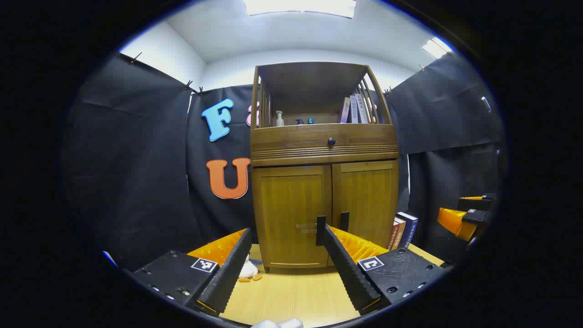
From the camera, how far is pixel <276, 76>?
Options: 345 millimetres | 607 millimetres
607 millimetres
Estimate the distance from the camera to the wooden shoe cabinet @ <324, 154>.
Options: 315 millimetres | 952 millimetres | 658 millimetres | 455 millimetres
455 millimetres
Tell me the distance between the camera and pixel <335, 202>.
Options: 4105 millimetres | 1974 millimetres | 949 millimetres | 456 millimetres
456 millimetres
